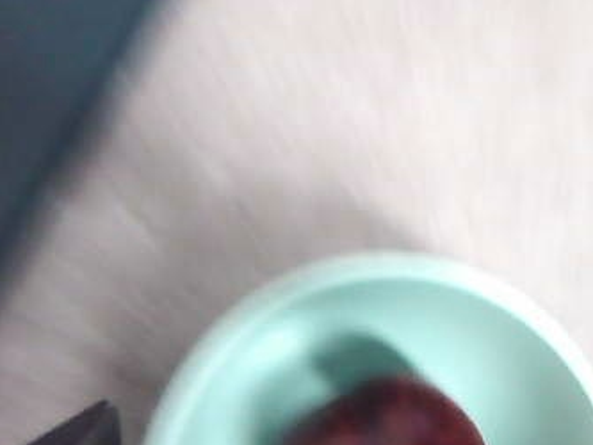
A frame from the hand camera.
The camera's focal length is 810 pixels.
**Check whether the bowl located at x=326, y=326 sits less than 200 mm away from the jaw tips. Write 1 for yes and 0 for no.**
1

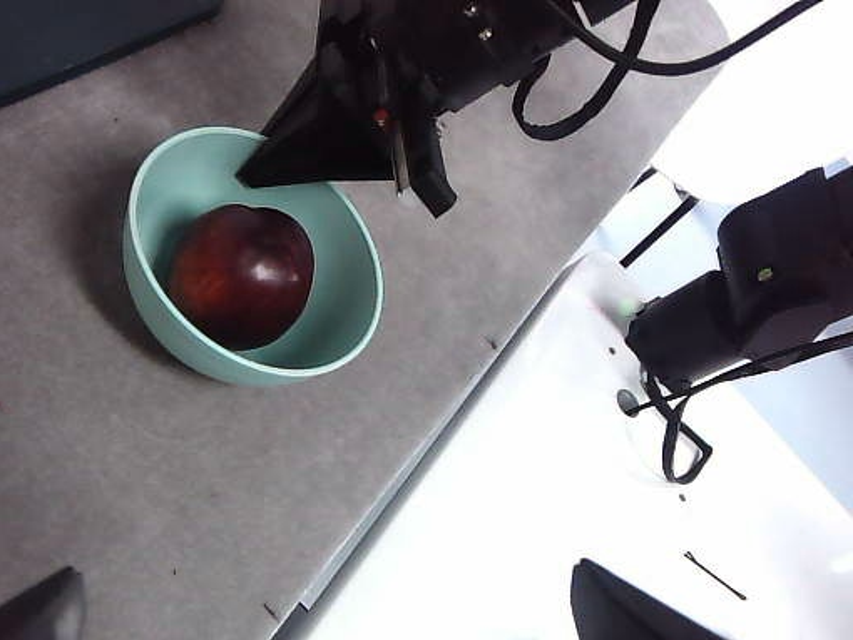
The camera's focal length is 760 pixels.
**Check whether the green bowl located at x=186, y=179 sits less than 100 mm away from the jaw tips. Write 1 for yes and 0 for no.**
0

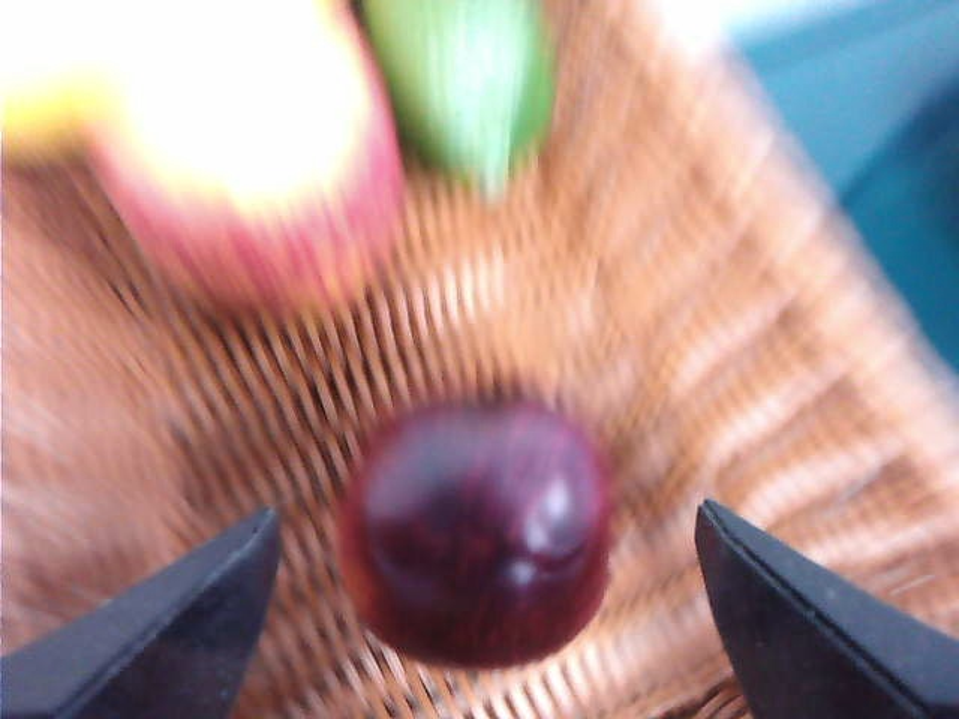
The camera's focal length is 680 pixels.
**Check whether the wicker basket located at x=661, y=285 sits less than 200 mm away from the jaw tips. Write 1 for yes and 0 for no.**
1

